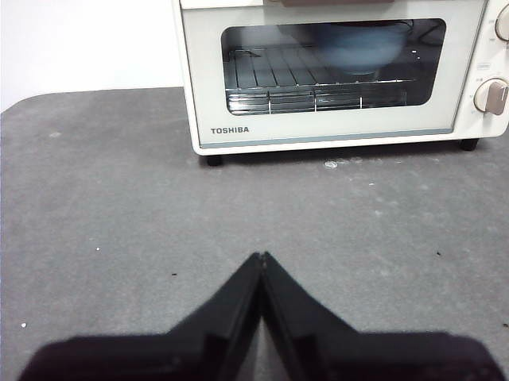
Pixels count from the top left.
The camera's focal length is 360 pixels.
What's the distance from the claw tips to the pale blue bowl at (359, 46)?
Approx. 30.9cm.
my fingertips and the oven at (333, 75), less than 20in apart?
Yes.
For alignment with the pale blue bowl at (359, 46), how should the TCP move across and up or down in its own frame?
Right: 9.6cm; up: 8.0cm.
